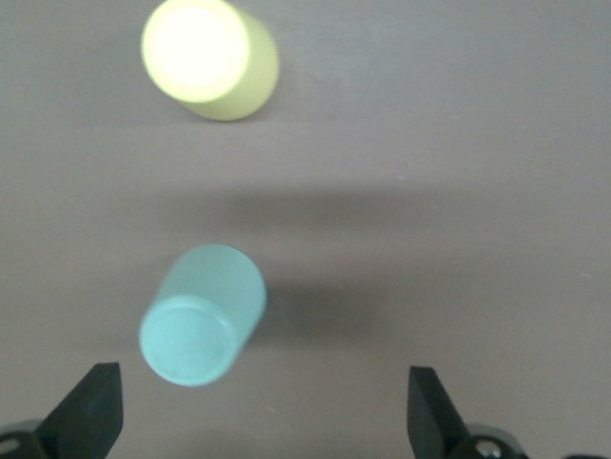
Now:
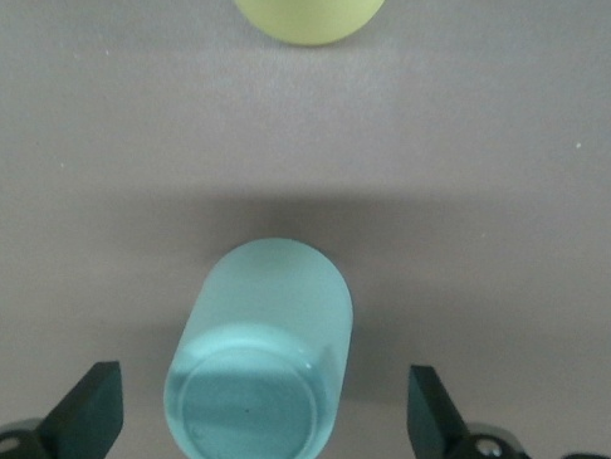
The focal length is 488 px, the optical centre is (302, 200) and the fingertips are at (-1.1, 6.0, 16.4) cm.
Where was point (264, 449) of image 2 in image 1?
[196, 364]
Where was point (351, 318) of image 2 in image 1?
[263, 292]
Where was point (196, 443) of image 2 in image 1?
[158, 362]
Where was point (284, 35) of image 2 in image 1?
[210, 116]
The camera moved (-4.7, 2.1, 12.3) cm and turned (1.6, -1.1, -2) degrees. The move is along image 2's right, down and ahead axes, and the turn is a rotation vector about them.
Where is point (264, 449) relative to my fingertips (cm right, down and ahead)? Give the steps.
In image 1: (196, 364)
Lens distortion: small
Corrected for the turn = (196, 364) rotated by (-1.6, 1.1, 2) degrees = (199, 375)
Shift in y = 375 - 449 = -74 px
Pixels from centre = 375 - 200 = 175 px
Depth = (focal length * move down - pixels from centre * move ahead) / shift = (488 * 2.1 - 175 * 12.3) / (-74) = (1024.8 - 2152.5) / (-74) = -1127.7 / (-74) = 15.2 cm
Right of the camera = (x - centre x) * depth / focal length = (264 - 302) * 15.2 / 488 = -1.2 cm
Down from the camera = (y - centre y) * depth / focal length = (449 - 200) * 15.2 / 488 = 7.8 cm
Offset = (right, down, depth) - fingertips = (-1.2, 7.8, 15.2) - (-1.1, 6.0, 16.4) = (-0.1, 1.8, -1.2) cm
Would the fingertips close on that exact spot? maybe
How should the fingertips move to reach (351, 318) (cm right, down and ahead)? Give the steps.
In image 1: (263, 292)
Lens distortion: small
Corrected for the turn = (263, 292) rotated by (-1.6, 1.1, 2) degrees = (269, 305)
Shift in x = 269 - 351 = -82 px
Pixels from centre = 269 - 302 = -33 px
Depth = (focal length * move right - pixels from centre * move ahead) / shift = (488 * (-4.7) - (-33) * 12.3) / (-82) = (-2293.6 - (-405.9)) / (-82) = -1887.7 / (-82) = 23.0 cm
Right of the camera = (x - centre x) * depth / focal length = (351 - 302) * 23.0 / 488 = 2.3 cm
Down from the camera = (y - centre y) * depth / focal length = (318 - 200) * 23.0 / 488 = 5.6 cm
Offset = (right, down, depth) - fingertips = (2.3, 5.6, 23.0) - (-1.1, 6.0, 16.4) = (3.4, -0.4, 6.6) cm
Would the fingertips close on that exact spot? no
